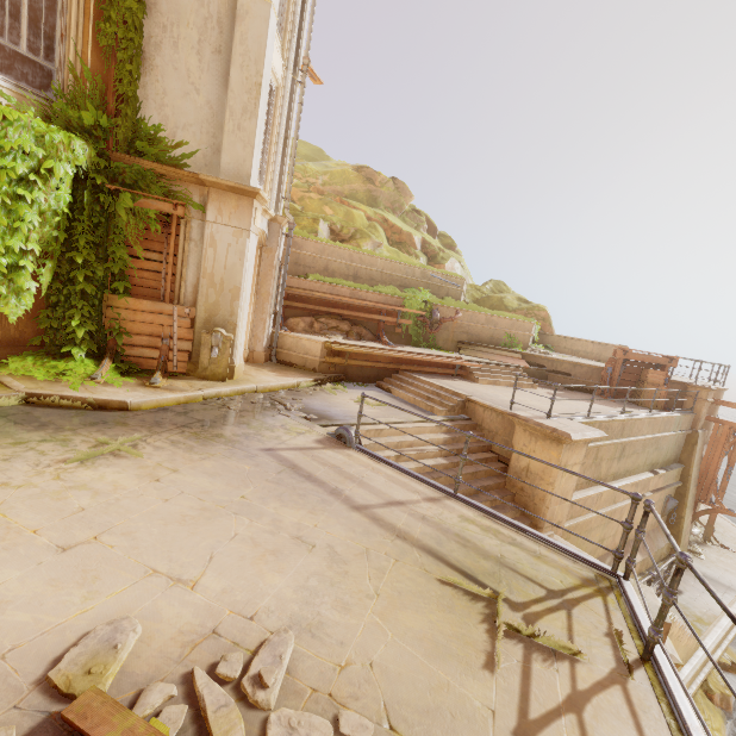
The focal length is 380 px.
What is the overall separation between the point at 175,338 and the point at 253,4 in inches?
292

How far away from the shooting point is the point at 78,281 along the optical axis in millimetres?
7624

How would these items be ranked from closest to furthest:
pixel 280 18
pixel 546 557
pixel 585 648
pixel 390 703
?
1. pixel 390 703
2. pixel 585 648
3. pixel 546 557
4. pixel 280 18

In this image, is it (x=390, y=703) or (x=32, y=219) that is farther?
(x=32, y=219)

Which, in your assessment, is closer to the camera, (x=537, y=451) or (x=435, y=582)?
(x=435, y=582)

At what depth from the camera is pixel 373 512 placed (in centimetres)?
484

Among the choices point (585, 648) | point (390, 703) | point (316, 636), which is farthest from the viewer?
point (585, 648)

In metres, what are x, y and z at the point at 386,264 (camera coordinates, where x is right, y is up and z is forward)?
(0.81, 4.52, 16.70)

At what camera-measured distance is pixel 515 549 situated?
15.1 feet

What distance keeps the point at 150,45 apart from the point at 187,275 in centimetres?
463

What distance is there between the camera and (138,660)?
2506 mm

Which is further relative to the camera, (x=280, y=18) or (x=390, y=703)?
(x=280, y=18)

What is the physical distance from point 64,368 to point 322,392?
226 inches

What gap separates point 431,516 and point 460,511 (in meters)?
0.51

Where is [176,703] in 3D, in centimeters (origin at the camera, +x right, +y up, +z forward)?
(-116, -203, 230)

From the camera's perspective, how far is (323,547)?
3993mm

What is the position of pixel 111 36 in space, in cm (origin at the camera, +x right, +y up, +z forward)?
(-502, 649, 737)

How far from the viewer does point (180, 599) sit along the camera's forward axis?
9.94 ft

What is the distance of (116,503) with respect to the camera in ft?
13.4

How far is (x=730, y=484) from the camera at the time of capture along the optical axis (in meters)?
35.8

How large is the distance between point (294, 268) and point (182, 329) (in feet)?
22.1

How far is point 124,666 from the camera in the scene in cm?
245

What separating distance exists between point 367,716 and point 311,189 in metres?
26.3
